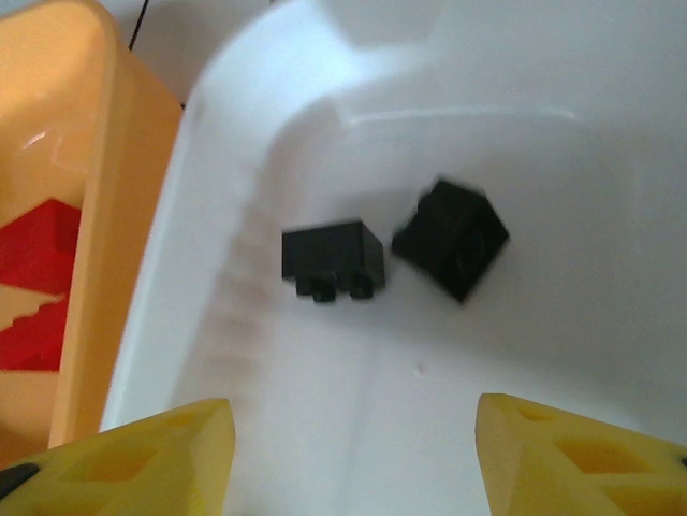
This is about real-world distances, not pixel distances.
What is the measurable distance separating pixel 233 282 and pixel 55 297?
13.9 cm

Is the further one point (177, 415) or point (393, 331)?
point (393, 331)

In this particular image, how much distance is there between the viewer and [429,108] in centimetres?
17.7

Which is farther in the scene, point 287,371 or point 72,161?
point 72,161

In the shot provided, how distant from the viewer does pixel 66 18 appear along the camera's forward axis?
0.197 meters

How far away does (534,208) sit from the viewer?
0.526 feet

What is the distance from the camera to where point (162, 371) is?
0.135 meters

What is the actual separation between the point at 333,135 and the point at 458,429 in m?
0.129

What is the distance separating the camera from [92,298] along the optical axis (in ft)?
0.479

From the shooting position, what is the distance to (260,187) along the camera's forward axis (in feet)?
0.561

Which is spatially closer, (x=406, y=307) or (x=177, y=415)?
(x=177, y=415)

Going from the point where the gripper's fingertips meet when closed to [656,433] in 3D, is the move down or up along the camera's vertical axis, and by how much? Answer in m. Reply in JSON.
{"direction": "down", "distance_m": 0.019}

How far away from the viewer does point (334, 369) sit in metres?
0.171

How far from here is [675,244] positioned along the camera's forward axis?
13.8 cm

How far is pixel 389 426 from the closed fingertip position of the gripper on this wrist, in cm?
7.4

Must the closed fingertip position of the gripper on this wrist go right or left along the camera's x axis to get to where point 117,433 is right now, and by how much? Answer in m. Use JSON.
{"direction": "left", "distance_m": 0.041}

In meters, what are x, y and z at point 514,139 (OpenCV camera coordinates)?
(0.068, -0.049, 0.167)

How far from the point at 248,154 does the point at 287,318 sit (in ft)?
0.226

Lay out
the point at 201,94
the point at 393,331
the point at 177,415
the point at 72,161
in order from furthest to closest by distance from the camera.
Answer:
1. the point at 72,161
2. the point at 393,331
3. the point at 201,94
4. the point at 177,415

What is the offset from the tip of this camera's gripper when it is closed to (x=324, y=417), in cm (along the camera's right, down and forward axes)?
(-0.9, 2.7, 7.5)

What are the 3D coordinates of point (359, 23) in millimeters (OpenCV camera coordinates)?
(5, -82, 145)

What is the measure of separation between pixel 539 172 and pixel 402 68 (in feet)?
0.217

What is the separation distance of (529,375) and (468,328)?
0.026m

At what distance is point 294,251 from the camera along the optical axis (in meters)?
0.155

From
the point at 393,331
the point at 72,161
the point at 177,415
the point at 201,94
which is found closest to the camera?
the point at 177,415

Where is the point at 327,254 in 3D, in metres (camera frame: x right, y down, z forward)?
(-0.005, -0.003, 0.151)

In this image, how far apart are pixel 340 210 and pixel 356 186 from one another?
0.041 ft
